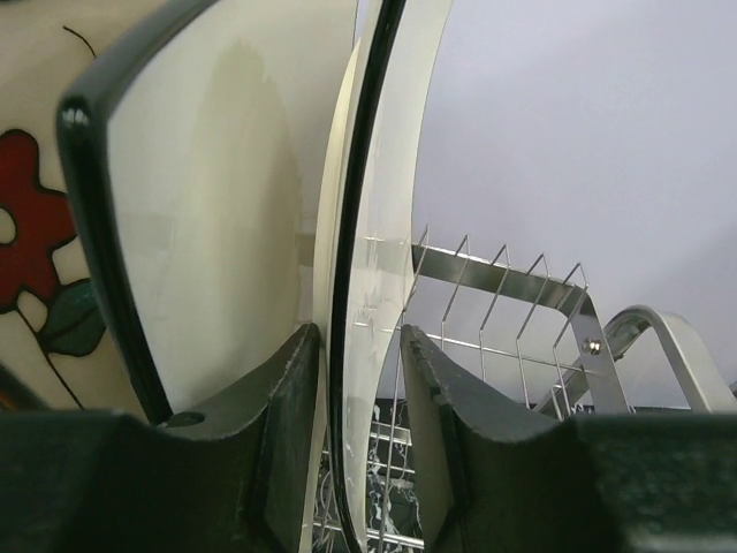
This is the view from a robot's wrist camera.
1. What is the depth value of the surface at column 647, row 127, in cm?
40.0 cm.
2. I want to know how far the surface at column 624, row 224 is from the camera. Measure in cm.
47.5 cm.
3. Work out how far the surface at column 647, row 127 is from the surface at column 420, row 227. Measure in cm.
22.3 cm.
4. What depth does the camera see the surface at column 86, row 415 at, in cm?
3.5 cm.
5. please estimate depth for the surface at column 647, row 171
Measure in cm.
43.1 cm.
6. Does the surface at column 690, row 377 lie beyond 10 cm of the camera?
Yes.
